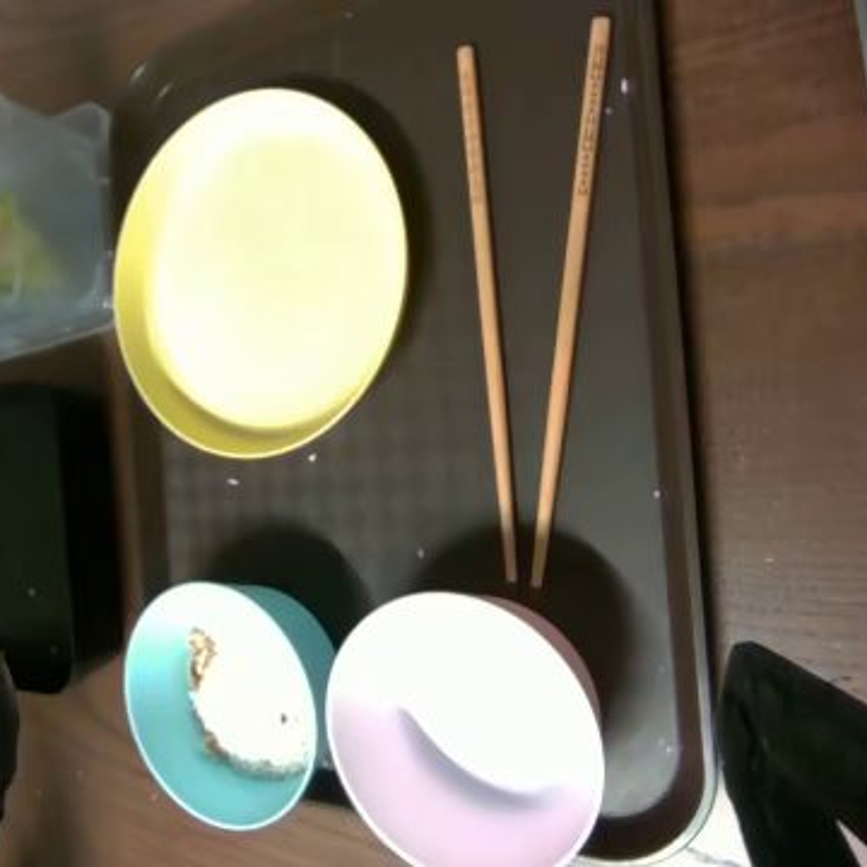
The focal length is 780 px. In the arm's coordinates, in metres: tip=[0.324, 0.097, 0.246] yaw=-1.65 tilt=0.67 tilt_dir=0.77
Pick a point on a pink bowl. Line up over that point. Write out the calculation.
Pink bowl: pixel (463, 711)
Where the gripper would land: (677, 518)
Error right in the picture: about -0.089 m
Error up in the picture: about -0.093 m
Picture right, in the arm's axes = (cos(yaw), sin(yaw)) = (cos(-1.65), sin(-1.65)) = (-0.079, -0.997)
Picture up, in the arm's axes = (-sin(yaw), cos(yaw)) = (0.997, -0.079)
Move = error right * picture right + error up * picture up = -0.089 * (-0.079, -0.997) + (-0.093) * (0.997, -0.079) = (-0.086, 0.096) m
New position = tip + move = (0.324, 0.097) + (-0.086, 0.096) = (0.238, 0.193) m
Distance to move = sqrt((-0.086)^2 + 0.096^2) = 0.129 m
Lined up to begin with (within 0.02 m)? 0.129 >= 0.02, so no
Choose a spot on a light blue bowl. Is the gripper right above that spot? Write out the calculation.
Light blue bowl: pixel (232, 798)
Where the gripper would land: (677, 518)
Error right in the picture: about -0.209 m
Error up in the picture: about -0.156 m
Picture right, in the arm's axes = (cos(yaw), sin(yaw)) = (cos(-1.65), sin(-1.65)) = (-0.079, -0.997)
Picture up, in the arm's axes = (-sin(yaw), cos(yaw)) = (0.997, -0.079)
Move = error right * picture right + error up * picture up = -0.209 * (-0.079, -0.997) + (-0.156) * (0.997, -0.079) = (-0.139, 0.221) m
New position = tip + move = (0.324, 0.097) + (-0.139, 0.221) = (0.185, 0.318) m
Distance to move = sqrt((-0.139)^2 + 0.221^2) = 0.261 m
Lined up (within 0.02 m)? 0.261 >= 0.02, so no
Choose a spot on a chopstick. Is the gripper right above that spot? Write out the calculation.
Chopstick: pixel (463, 51)
Where the gripper would land: (677, 518)
Error right in the picture: about -0.089 m
Error up in the picture: about 0.204 m
Picture right, in the arm's axes = (cos(yaw), sin(yaw)) = (cos(-1.65), sin(-1.65)) = (-0.079, -0.997)
Picture up, in the arm's axes = (-sin(yaw), cos(yaw)) = (0.997, -0.079)
Move = error right * picture right + error up * picture up = -0.089 * (-0.079, -0.997) + 0.204 * (0.997, -0.079) = (0.210, 0.073) m
New position = tip + move = (0.324, 0.097) + (0.210, 0.073) = (0.534, 0.170) m
Distance to move = sqrt(0.210^2 + 0.073^2) = 0.222 m
Lined up (within 0.02 m)? 0.222 >= 0.02, so no
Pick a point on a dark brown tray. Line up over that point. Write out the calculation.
Dark brown tray: pixel (350, 521)
Where the gripper would land: (677, 518)
Error right in the picture: about -0.152 m
Error up in the picture: about -0.011 m
Picture right, in the arm's axes = (cos(yaw), sin(yaw)) = (cos(-1.65), sin(-1.65)) = (-0.079, -0.997)
Picture up, in the arm's axes = (-sin(yaw), cos(yaw)) = (0.997, -0.079)
Move = error right * picture right + error up * picture up = -0.152 * (-0.079, -0.997) + (-0.011) * (0.997, -0.079) = (0.001, 0.152) m
New position = tip + move = (0.324, 0.097) + (0.001, 0.152) = (0.325, 0.249) m
Distance to move = sqrt(0.001^2 + 0.152^2) = 0.152 m
Lined up to begin with (within 0.02 m)? 0.152 >= 0.02, so no
